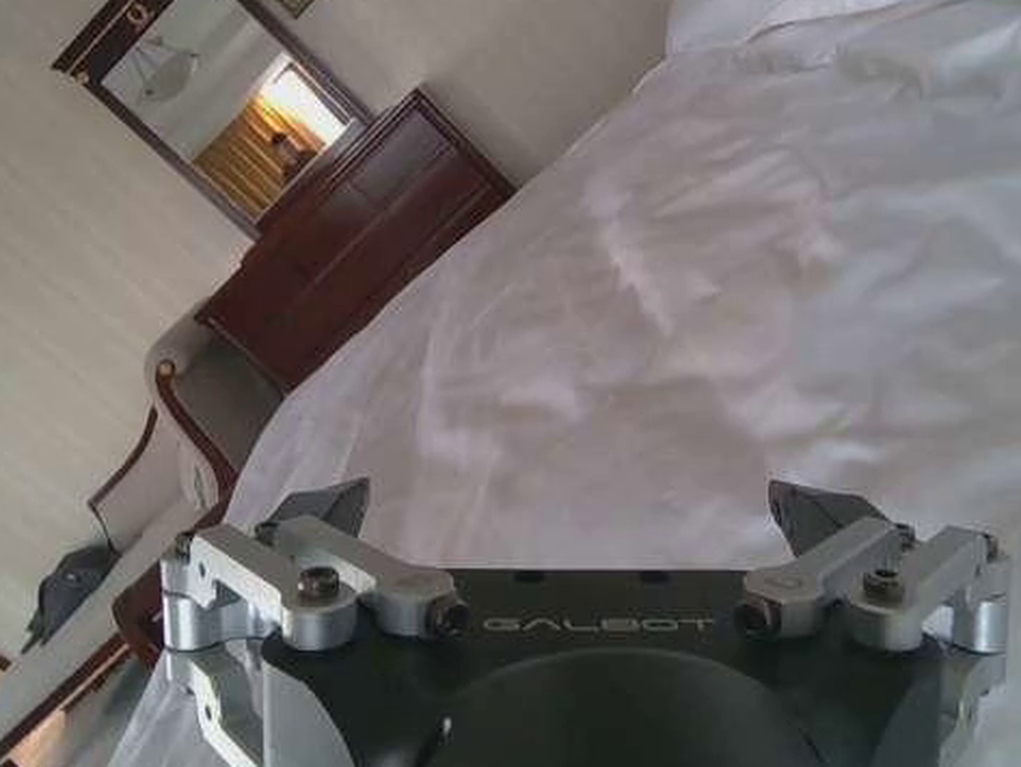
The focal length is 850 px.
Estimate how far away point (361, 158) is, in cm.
295.9
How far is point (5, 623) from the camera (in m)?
3.843
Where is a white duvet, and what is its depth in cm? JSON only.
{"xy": [892, 247], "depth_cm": 47.5}
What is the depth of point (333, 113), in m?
3.320
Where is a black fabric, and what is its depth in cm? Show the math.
Pixel: (80, 571)
Opposite edges: (28, 628), (104, 545)
Span in pixels = √((104 − 28)² + (628 − 545)²) = 113 px
True span ≈ 45.1 cm
Depth = focal length × true span / span in pixels = 850 × 45.1 / 113 = 339.2 cm
